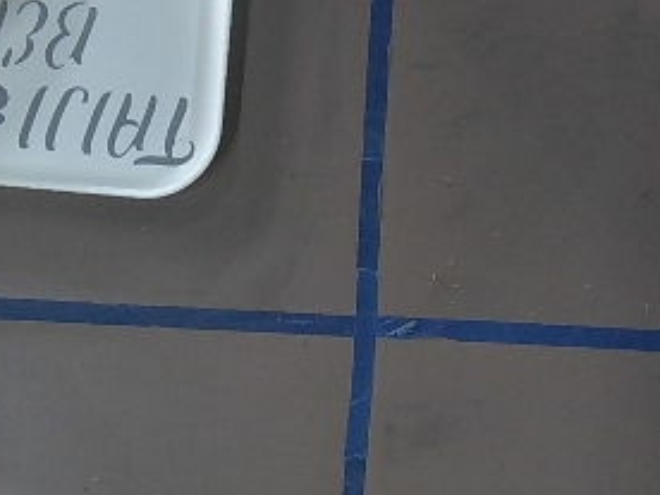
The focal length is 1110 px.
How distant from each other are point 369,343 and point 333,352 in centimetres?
1.7

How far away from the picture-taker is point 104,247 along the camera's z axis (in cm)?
50.3

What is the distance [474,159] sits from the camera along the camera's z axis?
51.2cm

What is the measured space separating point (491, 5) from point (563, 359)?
0.537 ft

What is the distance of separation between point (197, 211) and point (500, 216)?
138mm

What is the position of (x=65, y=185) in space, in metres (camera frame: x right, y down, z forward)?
(-0.119, -0.028, 0.493)

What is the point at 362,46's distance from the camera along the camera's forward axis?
51.0 centimetres

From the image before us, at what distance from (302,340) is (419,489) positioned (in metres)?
0.088

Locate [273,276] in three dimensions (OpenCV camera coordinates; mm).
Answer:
(-26, 13, 508)

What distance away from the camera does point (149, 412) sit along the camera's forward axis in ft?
1.653

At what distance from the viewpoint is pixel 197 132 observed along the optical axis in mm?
504

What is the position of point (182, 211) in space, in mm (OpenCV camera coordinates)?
(-67, -16, 505)

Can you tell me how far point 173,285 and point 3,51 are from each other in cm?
13.1

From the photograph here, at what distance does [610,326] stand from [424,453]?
0.338 ft

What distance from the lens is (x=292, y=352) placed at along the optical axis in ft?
1.668

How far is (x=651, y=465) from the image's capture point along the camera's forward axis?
1.695 feet

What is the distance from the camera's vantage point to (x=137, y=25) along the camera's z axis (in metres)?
0.504

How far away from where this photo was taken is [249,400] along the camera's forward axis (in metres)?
0.507
